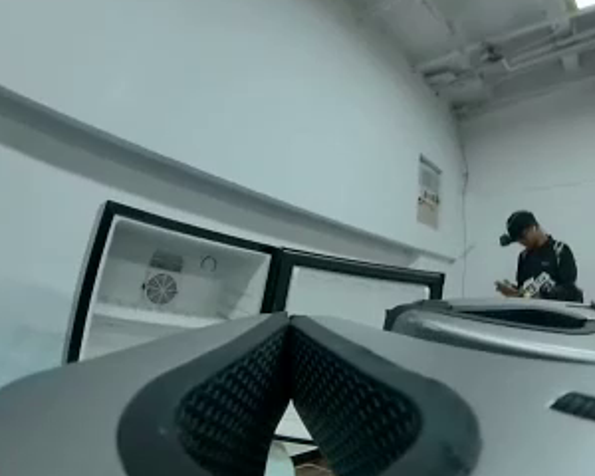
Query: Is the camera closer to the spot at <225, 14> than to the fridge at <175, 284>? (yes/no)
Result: no
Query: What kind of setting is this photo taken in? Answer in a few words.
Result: Indoor room with plain white walls
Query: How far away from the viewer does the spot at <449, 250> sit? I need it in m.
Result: 2.52
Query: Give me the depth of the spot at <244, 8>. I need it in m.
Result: 1.14
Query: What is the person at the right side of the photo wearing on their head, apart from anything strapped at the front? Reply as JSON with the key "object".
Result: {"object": "black cap"}
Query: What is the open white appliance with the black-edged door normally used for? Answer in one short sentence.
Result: It is used to keep food and drinks cold.
